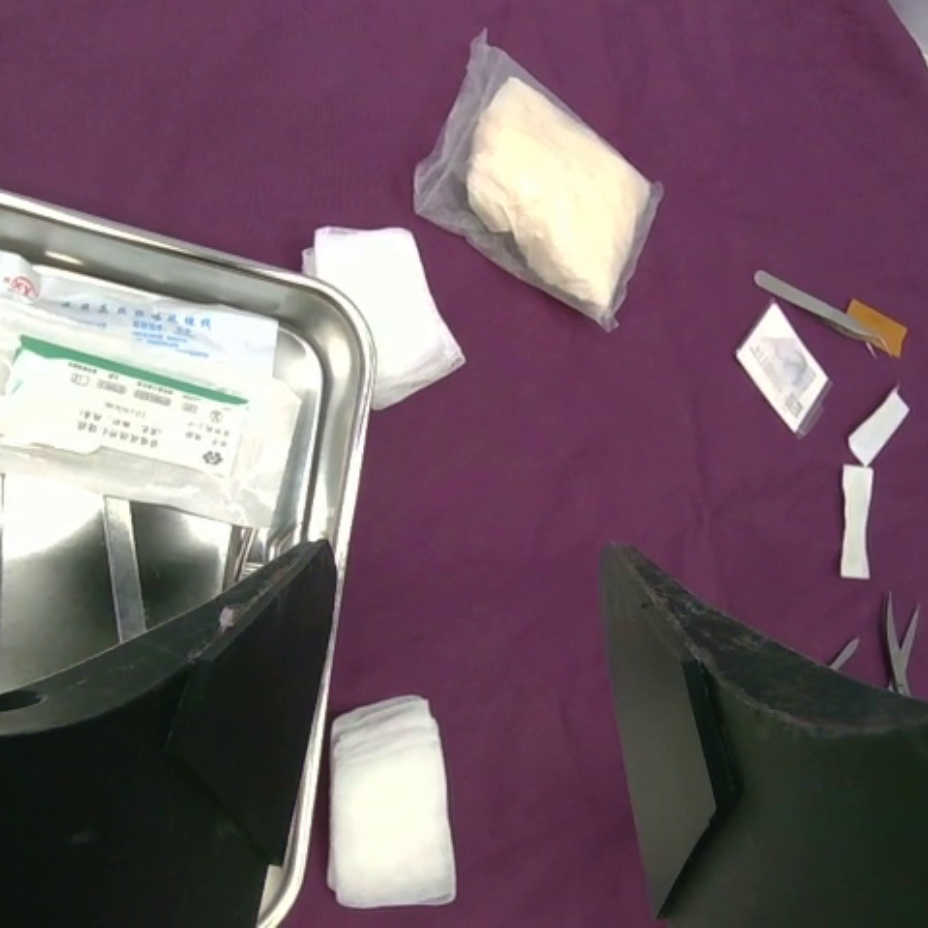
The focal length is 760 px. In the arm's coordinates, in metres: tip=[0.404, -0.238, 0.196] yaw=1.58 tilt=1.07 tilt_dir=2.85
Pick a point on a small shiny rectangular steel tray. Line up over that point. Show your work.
Small shiny rectangular steel tray: pixel (66, 540)
Where the gripper would land: (268, 558)
Gap right in the image ~ -0.072 m
Gap up in the image ~ 0.007 m
Image right, in the arm's axes = (cos(yaw), sin(yaw)) = (cos(1.58), sin(1.58)) = (-0.009, 1.000)
Image up, in the arm's axes = (-sin(yaw), cos(yaw)) = (-1.000, -0.009)
Move = gap right * image right + gap up * image up = -0.072 * (-0.009, 1.000) + 0.007 * (-1.000, -0.009) = (-0.006, -0.072) m
Target = tip + move = (0.404, -0.238) + (-0.006, -0.072) = (0.398, -0.310) m
Length of the move = sqrt((-0.006)**2 + (-0.072)**2) = 0.072 m
Lined up before moving (within 0.02 m)? 0.072 >= 0.02, so no
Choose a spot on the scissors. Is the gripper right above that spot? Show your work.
Scissors: pixel (899, 652)
Where the gripper would land: (268, 558)
Gap right in the image ~ 0.406 m
Gap up in the image ~ -0.064 m
Image right, in the arm's axes = (cos(yaw), sin(yaw)) = (cos(1.58), sin(1.58)) = (-0.009, 1.000)
Image up, in the arm's axes = (-sin(yaw), cos(yaw)) = (-1.000, -0.009)
Move = gap right * image right + gap up * image up = 0.406 * (-0.009, 1.000) + (-0.064) * (-1.000, -0.009) = (0.060, 0.407) m
Target = tip + move = (0.404, -0.238) + (0.060, 0.407) = (0.464, 0.169) m
Length of the move = sqrt(0.060**2 + 0.407**2) = 0.411 m
Lined up (within 0.02 m)? 0.411 >= 0.02, so no
